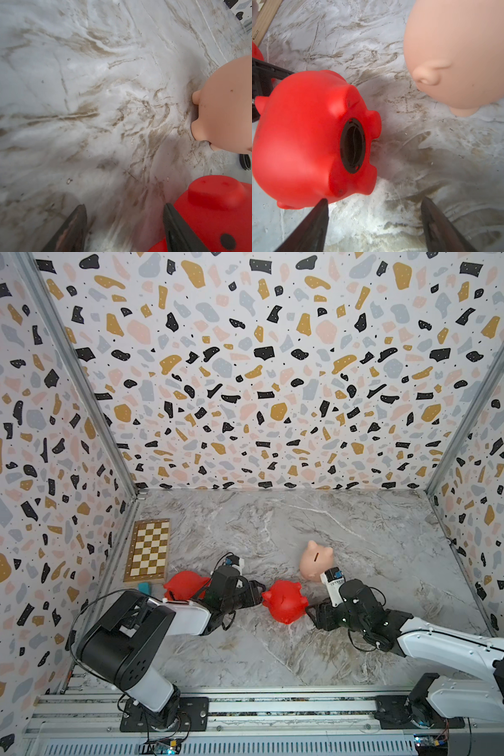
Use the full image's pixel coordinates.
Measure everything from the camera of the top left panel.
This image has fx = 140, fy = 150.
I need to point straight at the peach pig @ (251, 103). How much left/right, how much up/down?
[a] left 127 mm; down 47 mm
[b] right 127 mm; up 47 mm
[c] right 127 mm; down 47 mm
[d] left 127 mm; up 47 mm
[b]

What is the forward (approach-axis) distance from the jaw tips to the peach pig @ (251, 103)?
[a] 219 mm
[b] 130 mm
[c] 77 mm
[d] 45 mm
[c]

